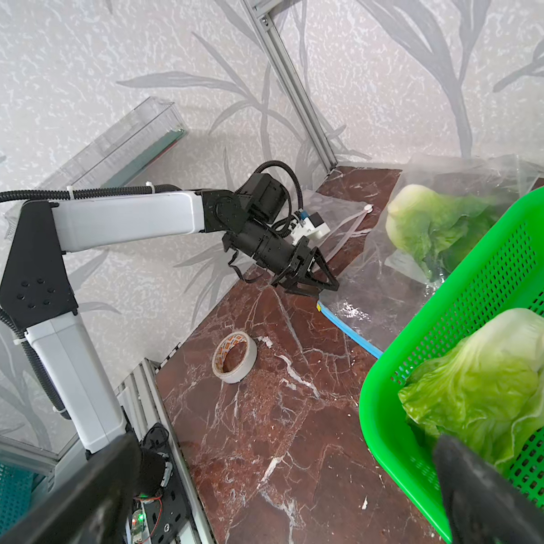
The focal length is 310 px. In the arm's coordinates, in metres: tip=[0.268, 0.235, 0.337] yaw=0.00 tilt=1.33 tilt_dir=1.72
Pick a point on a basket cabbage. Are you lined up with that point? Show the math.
Basket cabbage: at (506, 377)
Where the gripper would land if lowered straight down: below the image
Offset right in the image ~ 0.096 m
Offset up in the image ~ 0.106 m
Image right, in the arm's axes = (cos(yaw), sin(yaw)) = (cos(0.00), sin(0.00)) = (1.000, 0.000)
Image up, in the arm's axes = (-sin(yaw), cos(yaw)) = (0.000, 1.000)
Move = offset right * image right + offset up * image up = 0.096 * (1.000, 0.000) + 0.106 * (0.000, 1.000) = (0.096, 0.106) m
New position = tip + move = (0.268, 0.235) + (0.096, 0.106) = (0.364, 0.341) m
Length of the move = sqrt(0.096**2 + 0.106**2) = 0.143 m
Lined up (within 0.02 m)? 0.143 >= 0.02, so no
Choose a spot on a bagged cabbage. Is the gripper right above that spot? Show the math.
Bagged cabbage: at (422, 225)
Where the gripper would land if lowered straight down: below the image
Offset right in the image ~ 0.096 m
Offset up in the image ~ 0.336 m
Image right, in the arm's axes = (cos(yaw), sin(yaw)) = (cos(0.00), sin(0.00)) = (1.000, 0.000)
Image up, in the arm's axes = (-sin(yaw), cos(yaw)) = (0.000, 1.000)
Move = offset right * image right + offset up * image up = 0.096 * (1.000, 0.000) + 0.336 * (0.000, 1.000) = (0.096, 0.336) m
New position = tip + move = (0.268, 0.235) + (0.096, 0.336) = (0.364, 0.571) m
Length of the move = sqrt(0.096**2 + 0.336**2) = 0.349 m
Lined up (within 0.02 m)? 0.349 >= 0.02, so no
